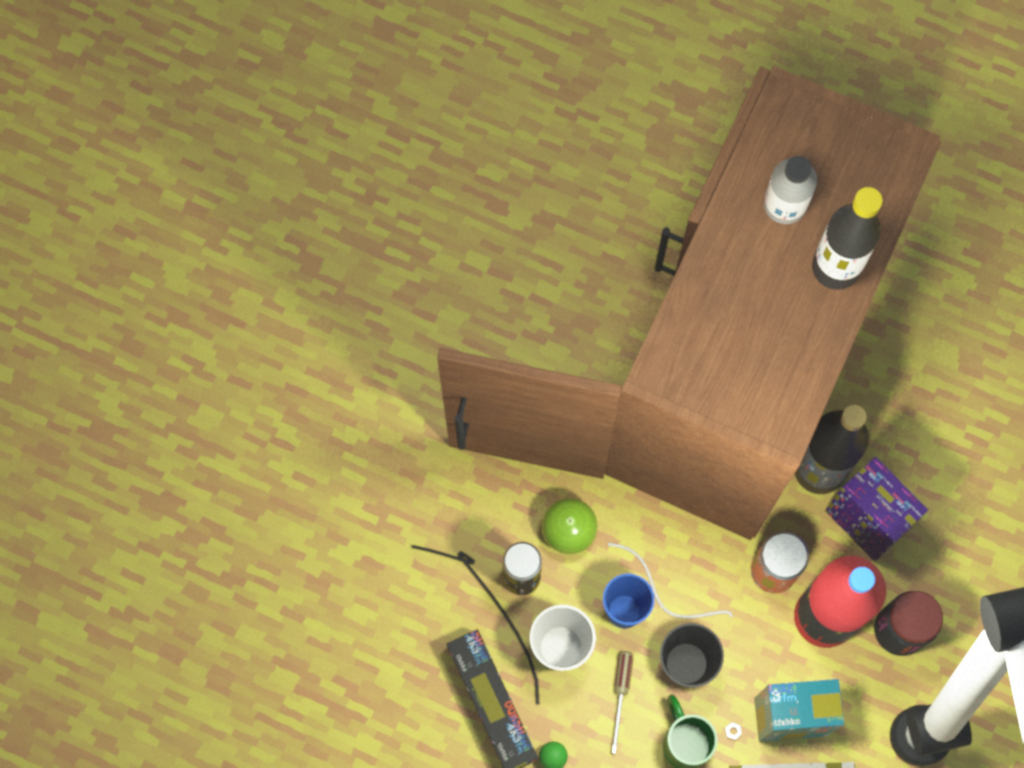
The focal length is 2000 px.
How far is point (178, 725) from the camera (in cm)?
275.8
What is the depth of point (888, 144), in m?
2.485
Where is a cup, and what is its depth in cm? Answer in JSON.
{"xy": [692, 655], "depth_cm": 277.8}
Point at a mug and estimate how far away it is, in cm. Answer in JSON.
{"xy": [688, 738], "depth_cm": 274.8}
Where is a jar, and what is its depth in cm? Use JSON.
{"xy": [908, 623], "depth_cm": 266.7}
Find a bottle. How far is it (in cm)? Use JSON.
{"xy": [833, 450], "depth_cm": 264.2}
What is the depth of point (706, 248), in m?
2.449
